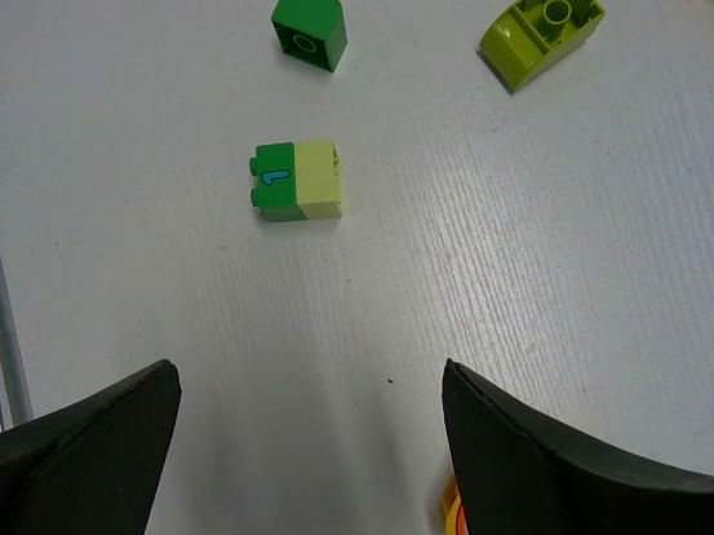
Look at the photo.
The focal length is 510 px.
<question>A horizontal line sweeps up the photo from the bottom edge. Which of the small green brick located at 309,26 or the yellow brick located at 318,160 does it touch first?</question>
<answer>the yellow brick</answer>
<question>When handing tools across in bottom-to-top image order, which of the small green brick located at 309,26 or the yellow brick located at 318,160 passes over last?</question>
<answer>the small green brick</answer>
